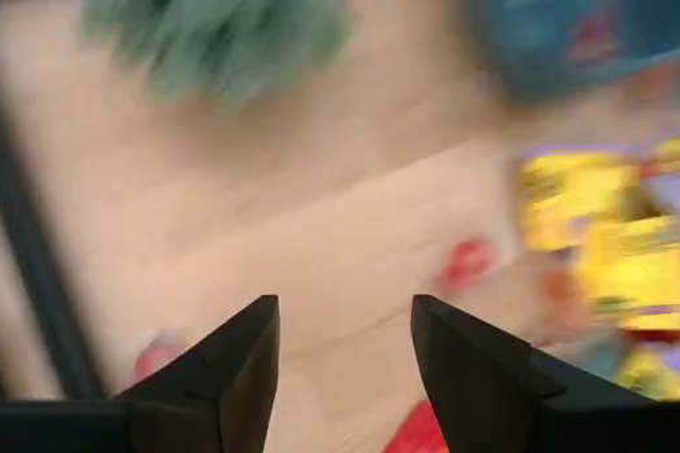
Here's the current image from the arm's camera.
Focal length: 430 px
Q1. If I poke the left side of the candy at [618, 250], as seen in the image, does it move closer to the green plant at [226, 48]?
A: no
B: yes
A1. A

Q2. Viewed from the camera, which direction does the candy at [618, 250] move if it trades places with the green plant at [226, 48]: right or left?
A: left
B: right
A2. A

